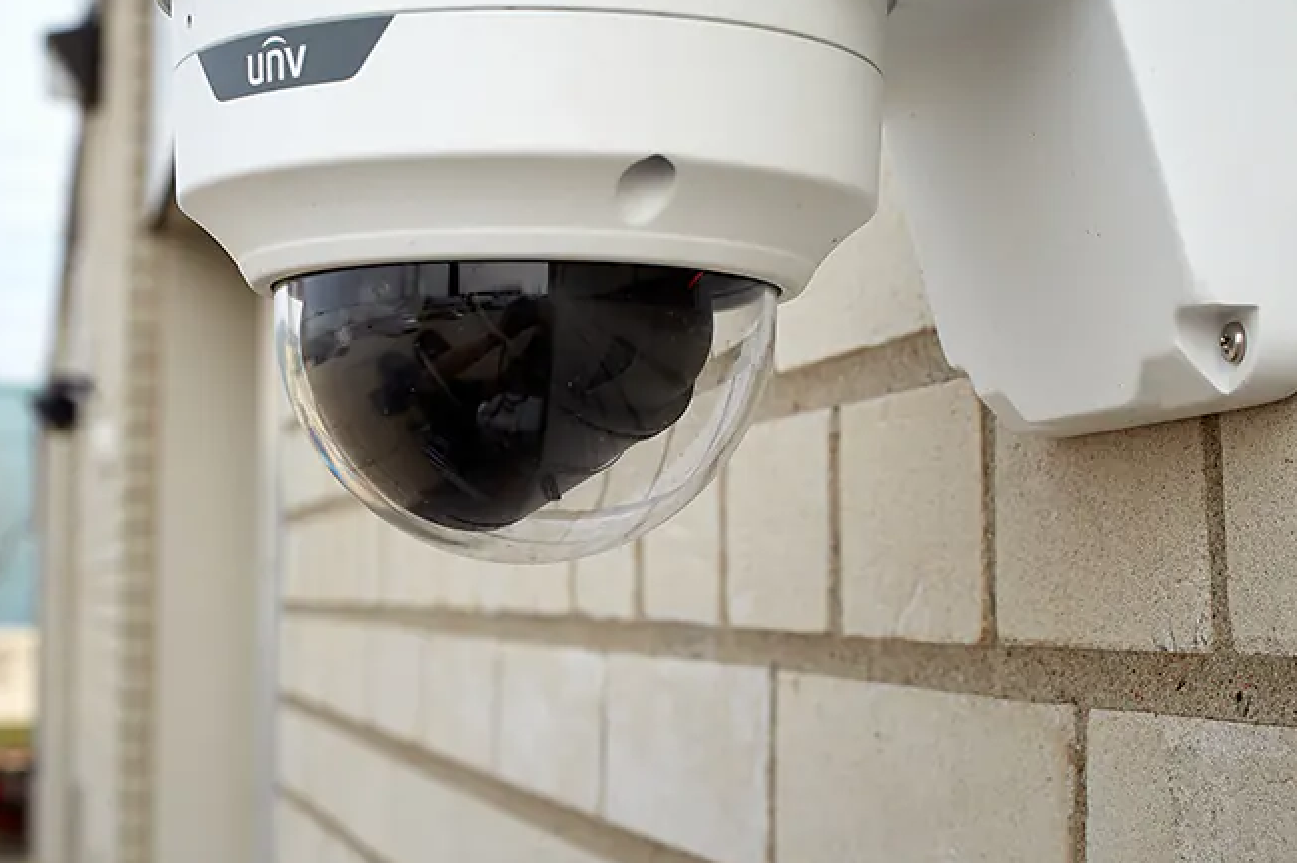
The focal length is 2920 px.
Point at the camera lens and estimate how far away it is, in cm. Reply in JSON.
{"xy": [526, 394], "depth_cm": 52.8}
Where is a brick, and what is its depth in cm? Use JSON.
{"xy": [930, 820], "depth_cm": 69.4}
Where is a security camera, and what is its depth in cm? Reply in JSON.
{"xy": [730, 100], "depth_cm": 50.7}
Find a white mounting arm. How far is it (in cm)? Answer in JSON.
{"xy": [996, 28], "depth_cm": 56.7}
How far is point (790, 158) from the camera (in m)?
0.514
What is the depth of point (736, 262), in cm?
52.2
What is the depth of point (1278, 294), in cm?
53.7
